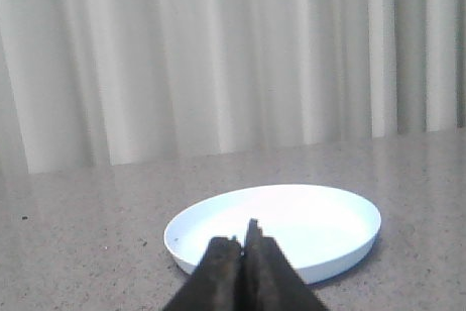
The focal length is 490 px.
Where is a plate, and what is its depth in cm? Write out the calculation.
Location: (326, 228)
Edges: (168, 222), (376, 239)
Span in pixels = sqrt((376 - 168)^2 + (239 - 222)^2) = 209 px
Actual span ≈ 18.5 cm
Distance from the camera = focal length * actual span / span in pixels = 490 * 18.5 / 209 = 43.4 cm
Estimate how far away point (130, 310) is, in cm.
35.0
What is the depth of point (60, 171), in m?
0.777
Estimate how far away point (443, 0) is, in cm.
73.6
